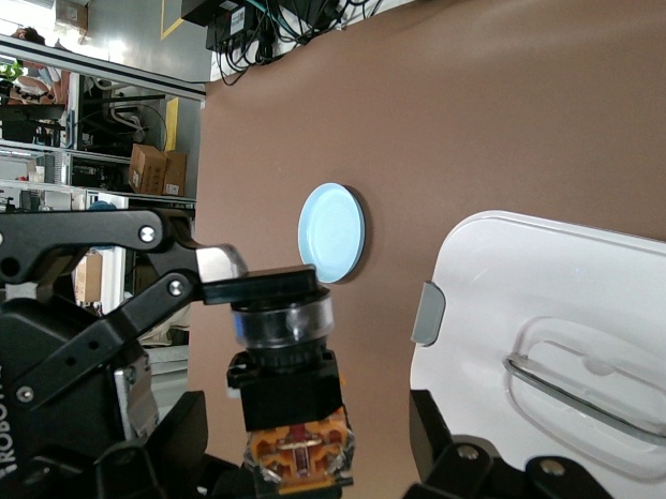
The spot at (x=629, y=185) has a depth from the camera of 42.7 centimeters.
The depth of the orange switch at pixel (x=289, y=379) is 12.9 centimeters.
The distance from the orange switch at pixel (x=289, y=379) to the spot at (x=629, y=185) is 45.1 centimeters.
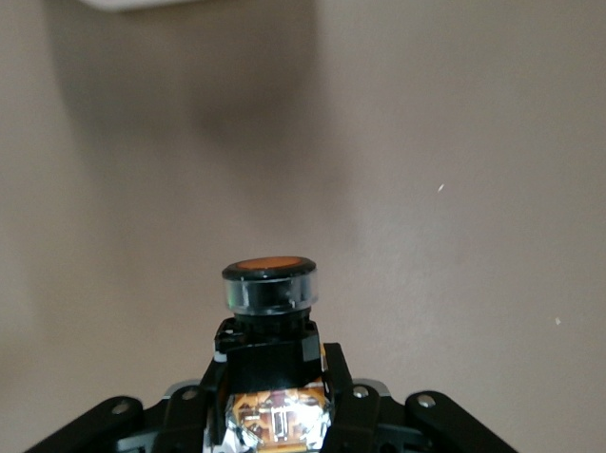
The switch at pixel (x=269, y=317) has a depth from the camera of 12.7 centimeters.
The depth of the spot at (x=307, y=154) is 34.3 centimeters.
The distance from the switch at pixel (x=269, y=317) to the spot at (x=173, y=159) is 27.3 centimeters.
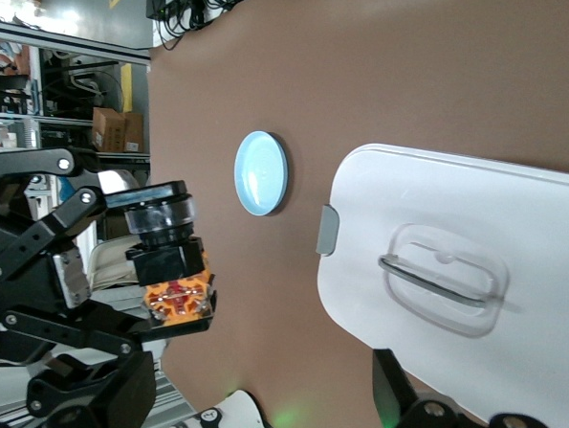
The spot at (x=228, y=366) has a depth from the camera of 103.8 centimeters.
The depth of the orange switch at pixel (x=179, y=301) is 18.7 centimeters.
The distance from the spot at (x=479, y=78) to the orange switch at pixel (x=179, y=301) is 47.1 centimeters.
